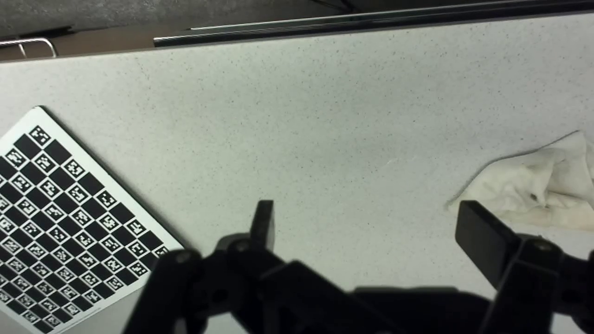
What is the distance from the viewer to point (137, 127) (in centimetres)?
47.1

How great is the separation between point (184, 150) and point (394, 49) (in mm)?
309

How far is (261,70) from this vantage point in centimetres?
42.4

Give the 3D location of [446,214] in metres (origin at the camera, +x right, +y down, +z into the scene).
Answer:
(0.221, 0.069, 0.509)

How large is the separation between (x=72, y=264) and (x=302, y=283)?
25.44 inches

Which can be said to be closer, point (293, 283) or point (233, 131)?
point (293, 283)

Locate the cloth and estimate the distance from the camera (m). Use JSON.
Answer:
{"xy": [533, 188], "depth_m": 0.419}

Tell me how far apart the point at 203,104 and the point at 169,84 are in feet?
0.160

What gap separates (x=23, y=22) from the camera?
117.2 cm

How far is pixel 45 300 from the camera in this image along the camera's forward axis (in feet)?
2.090

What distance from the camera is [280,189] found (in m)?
0.504

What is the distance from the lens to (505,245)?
0.124 m

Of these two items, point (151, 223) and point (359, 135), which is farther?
point (151, 223)

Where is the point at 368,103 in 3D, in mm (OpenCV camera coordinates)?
(89, -82, 434)

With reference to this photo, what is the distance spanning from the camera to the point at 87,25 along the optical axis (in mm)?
1170

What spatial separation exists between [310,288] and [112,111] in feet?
1.523

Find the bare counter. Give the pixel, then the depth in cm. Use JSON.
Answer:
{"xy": [325, 116], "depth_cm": 44.6}

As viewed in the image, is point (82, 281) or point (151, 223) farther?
point (82, 281)

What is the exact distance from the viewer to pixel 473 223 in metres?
0.144
